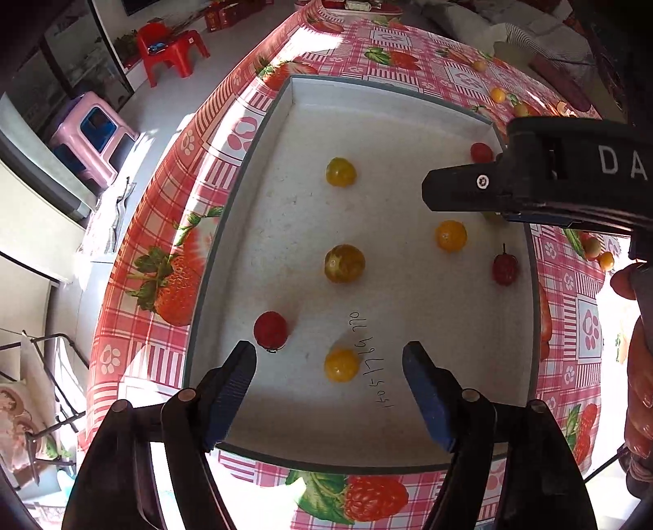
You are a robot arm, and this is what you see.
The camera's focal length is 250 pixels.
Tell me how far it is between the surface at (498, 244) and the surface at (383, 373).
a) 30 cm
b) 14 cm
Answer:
b) 14 cm
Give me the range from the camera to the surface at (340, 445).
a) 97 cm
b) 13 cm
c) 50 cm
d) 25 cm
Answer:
b) 13 cm
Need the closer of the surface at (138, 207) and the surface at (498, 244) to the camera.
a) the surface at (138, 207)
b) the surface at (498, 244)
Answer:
a) the surface at (138, 207)
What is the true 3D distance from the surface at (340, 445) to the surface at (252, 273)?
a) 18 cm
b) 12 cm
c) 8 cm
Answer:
b) 12 cm
